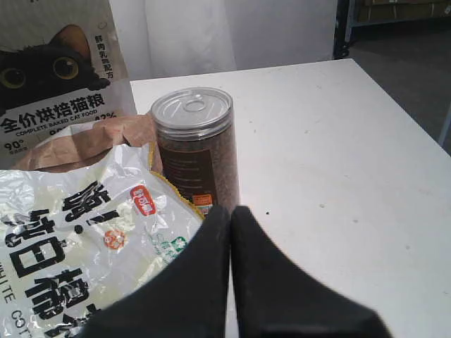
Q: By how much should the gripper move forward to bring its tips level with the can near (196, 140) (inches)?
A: 6.2
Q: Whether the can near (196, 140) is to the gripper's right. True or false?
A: False
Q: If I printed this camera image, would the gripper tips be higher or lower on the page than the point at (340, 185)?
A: Lower
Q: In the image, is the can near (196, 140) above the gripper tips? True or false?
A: True
